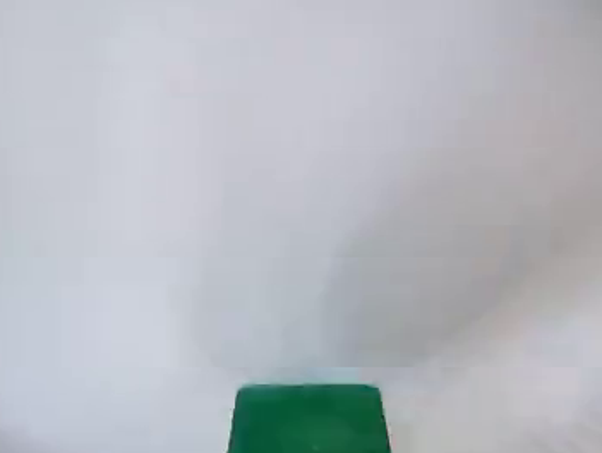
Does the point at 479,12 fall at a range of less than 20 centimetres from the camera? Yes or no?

Yes

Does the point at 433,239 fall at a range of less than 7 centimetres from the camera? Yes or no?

No

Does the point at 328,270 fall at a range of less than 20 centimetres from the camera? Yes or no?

Yes

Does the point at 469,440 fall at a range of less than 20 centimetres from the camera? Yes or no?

Yes

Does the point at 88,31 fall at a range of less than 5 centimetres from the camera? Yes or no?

No

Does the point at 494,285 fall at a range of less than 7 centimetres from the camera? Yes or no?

No

